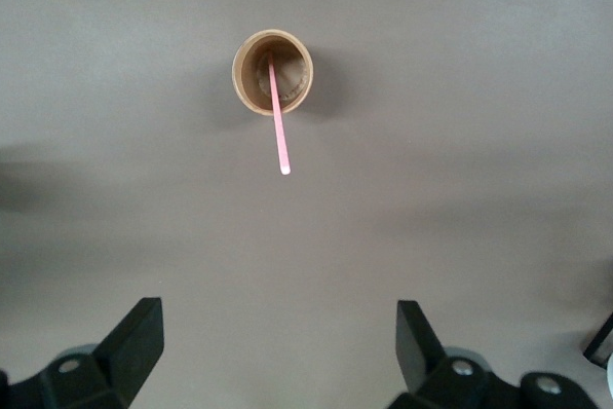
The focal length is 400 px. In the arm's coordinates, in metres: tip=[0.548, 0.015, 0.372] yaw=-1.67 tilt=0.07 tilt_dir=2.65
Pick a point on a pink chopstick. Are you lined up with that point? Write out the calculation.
Pink chopstick: at (282, 152)
Where the gripper would land: (306, 158)
Error right in the picture ≈ -0.015 m
Error up in the picture ≈ 0.036 m
Picture right, in the arm's axes = (cos(yaw), sin(yaw)) = (cos(-1.67), sin(-1.67)) = (-0.099, -0.995)
Picture up, in the arm's axes = (-sin(yaw), cos(yaw)) = (0.995, -0.099)
Move = error right · picture right + error up · picture up = -0.015 · (-0.099, -0.995) + 0.036 · (0.995, -0.099) = (0.037, 0.011) m
Goal = tip + move = (0.548, 0.015) + (0.037, 0.011) = (0.585, 0.026) m
Length of the move = √(0.037² + 0.011²) = 0.039 m
Lined up (within 0.02 m)? 0.039 ≥ 0.02, so no
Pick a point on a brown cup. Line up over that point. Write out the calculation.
Brown cup: at (292, 60)
Where the gripper would land: (306, 158)
Error right in the picture ≈ -0.016 m
Error up in the picture ≈ 0.127 m
Picture right, in the arm's axes = (cos(yaw), sin(yaw)) = (cos(-1.67), sin(-1.67)) = (-0.099, -0.995)
Picture up, in the arm's axes = (-sin(yaw), cos(yaw)) = (0.995, -0.099)
Move = error right · picture right + error up · picture up = -0.016 · (-0.099, -0.995) + 0.127 · (0.995, -0.099) = (0.128, 0.003) m
Goal = tip + move = (0.548, 0.015) + (0.128, 0.003) = (0.676, 0.018) m
Length of the move = √(0.128² + 0.003²) = 0.128 m
Already lined up (within 0.02 m)? 0.128 ≥ 0.02, so no
